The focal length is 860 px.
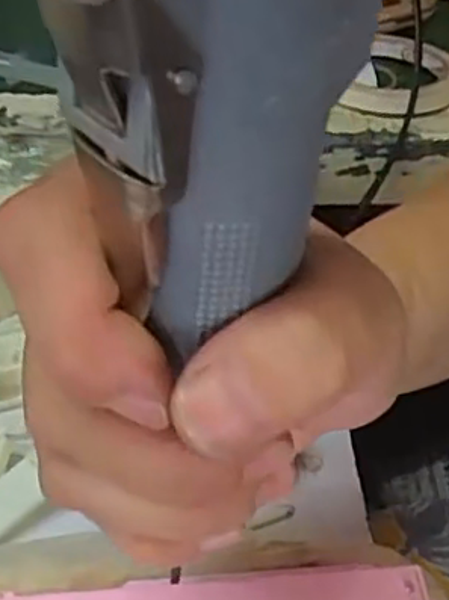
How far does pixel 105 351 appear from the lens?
0.14m

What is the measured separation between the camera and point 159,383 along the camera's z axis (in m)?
0.15

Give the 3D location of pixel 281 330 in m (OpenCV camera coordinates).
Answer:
(0.009, 0.005, 0.143)

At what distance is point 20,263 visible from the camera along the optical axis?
146mm

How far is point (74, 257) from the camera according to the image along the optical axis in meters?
0.14

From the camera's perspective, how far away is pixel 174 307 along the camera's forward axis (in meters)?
0.15

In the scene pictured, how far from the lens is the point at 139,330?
0.483 ft

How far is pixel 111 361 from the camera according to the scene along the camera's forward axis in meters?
0.14

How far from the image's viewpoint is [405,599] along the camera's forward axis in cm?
26.3

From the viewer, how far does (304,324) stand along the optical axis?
0.14 metres
